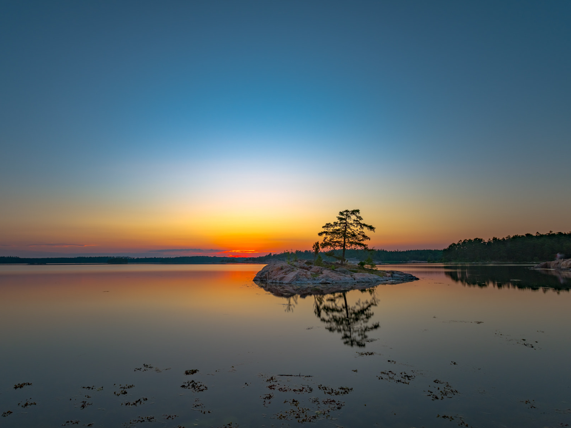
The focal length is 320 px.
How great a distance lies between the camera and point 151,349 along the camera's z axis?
17.8 meters

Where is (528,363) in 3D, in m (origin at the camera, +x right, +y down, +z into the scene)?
(11.17, 6.94, 15.21)

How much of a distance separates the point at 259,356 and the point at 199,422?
7.14m

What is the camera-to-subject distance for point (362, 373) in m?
14.0

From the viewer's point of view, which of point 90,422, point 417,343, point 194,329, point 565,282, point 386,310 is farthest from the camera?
point 565,282

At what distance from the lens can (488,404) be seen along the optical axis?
10.9 m

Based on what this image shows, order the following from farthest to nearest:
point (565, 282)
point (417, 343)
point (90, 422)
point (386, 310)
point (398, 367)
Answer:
point (565, 282) → point (386, 310) → point (417, 343) → point (398, 367) → point (90, 422)

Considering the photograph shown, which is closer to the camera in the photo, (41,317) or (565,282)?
(41,317)

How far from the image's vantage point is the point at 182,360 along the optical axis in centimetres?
1594

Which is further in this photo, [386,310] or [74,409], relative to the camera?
[386,310]

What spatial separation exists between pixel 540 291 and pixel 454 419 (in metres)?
44.0

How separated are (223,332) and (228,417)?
12511mm

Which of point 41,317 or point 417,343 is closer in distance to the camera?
point 417,343

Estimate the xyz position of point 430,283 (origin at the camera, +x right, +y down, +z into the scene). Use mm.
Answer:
(27280, 13182, 61615)

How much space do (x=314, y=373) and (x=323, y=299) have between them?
25.7 metres

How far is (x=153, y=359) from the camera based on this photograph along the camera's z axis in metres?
16.0

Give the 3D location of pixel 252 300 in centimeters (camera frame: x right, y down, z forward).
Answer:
(-399, 1048, 3855)

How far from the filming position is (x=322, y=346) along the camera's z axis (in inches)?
723

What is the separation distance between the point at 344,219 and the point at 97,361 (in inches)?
2465

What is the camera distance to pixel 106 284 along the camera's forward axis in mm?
59020

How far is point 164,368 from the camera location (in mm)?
14564

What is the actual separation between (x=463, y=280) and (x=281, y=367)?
6272 centimetres

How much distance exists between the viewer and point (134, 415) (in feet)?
33.2
